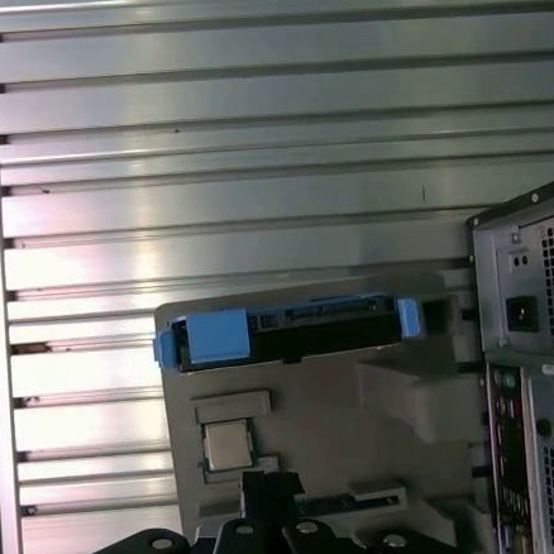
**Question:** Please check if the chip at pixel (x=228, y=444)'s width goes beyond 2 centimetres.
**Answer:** yes

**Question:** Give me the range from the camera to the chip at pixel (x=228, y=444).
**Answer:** 357 millimetres from the camera.

